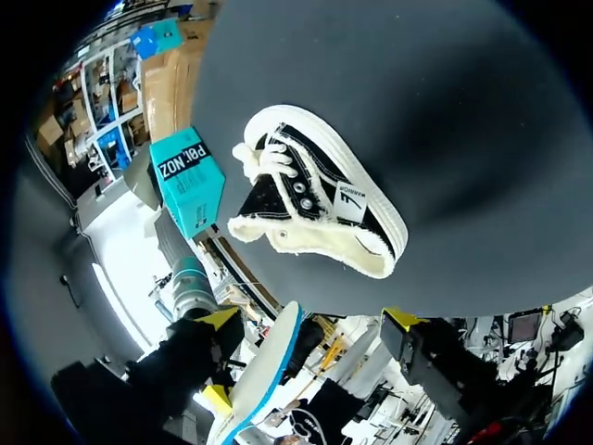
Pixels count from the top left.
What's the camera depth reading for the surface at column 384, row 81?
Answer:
Approximately 12.9 centimetres
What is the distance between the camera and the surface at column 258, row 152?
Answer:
Approximately 19.8 centimetres
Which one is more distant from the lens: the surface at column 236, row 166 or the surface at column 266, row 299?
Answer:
The surface at column 266, row 299
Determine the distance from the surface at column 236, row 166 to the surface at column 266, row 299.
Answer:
Approximately 116.0 centimetres
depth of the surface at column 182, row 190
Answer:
Approximately 38.2 centimetres
